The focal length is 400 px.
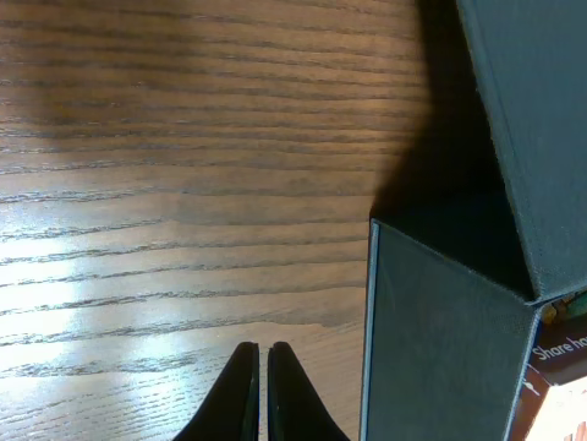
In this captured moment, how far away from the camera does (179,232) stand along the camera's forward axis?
151 mm

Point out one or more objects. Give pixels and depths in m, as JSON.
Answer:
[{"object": "container", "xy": [442, 343], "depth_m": 0.168}]

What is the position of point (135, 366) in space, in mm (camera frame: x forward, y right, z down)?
(163, -67, 62)

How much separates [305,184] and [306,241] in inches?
1.07

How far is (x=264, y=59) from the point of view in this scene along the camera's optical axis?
0.143 metres

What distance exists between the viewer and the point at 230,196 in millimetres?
155

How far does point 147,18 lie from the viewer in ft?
0.398

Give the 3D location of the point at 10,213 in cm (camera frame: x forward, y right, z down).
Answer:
(12.2, -9.3, -0.2)

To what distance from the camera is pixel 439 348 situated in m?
0.170

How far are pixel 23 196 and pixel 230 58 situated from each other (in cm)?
8.3

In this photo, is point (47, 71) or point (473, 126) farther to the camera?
point (473, 126)

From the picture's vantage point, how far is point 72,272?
0.138 m

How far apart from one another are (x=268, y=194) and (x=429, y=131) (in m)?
0.083

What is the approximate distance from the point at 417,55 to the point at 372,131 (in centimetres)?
3.6

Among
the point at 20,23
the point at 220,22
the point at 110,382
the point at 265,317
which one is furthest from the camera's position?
the point at 265,317

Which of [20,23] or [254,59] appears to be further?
[254,59]

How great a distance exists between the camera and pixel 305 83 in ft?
0.502

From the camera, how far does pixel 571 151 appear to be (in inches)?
5.15
